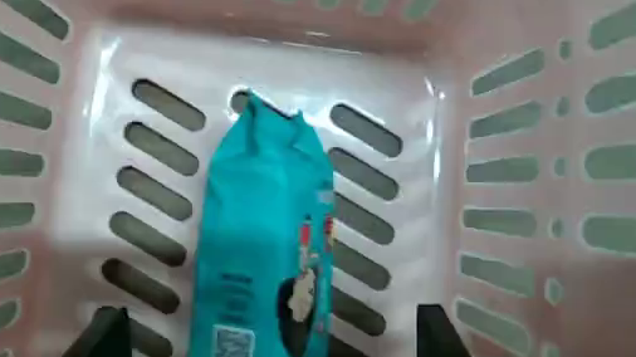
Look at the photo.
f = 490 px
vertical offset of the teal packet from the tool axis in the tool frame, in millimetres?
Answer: Up: 15 millimeters
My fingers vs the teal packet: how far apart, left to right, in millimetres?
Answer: Left: 5 millimeters
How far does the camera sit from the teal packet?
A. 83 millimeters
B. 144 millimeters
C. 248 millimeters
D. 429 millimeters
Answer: B
